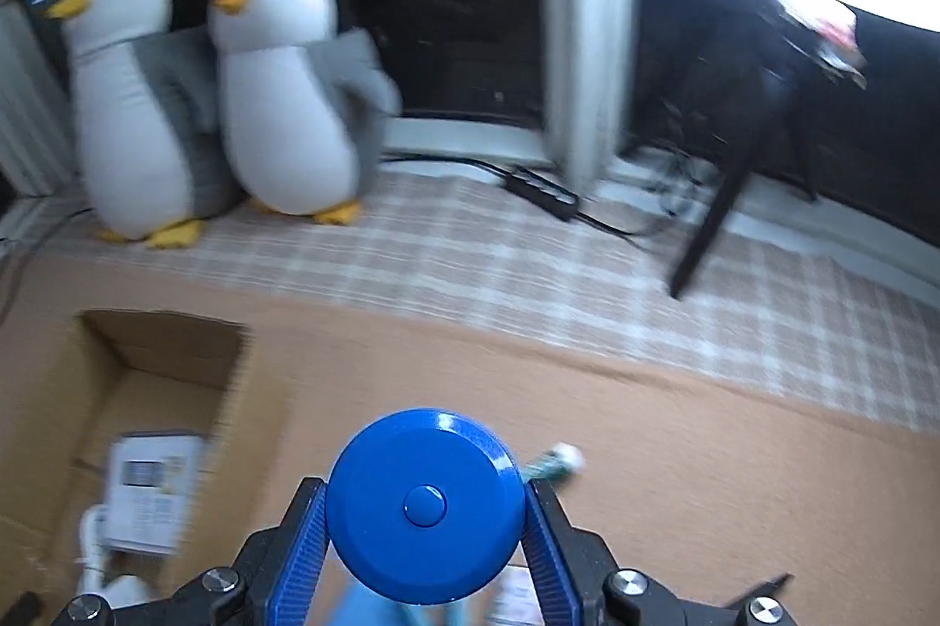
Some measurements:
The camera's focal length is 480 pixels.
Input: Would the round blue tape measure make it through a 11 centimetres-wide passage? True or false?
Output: true
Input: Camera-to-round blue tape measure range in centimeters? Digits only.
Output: 10.7
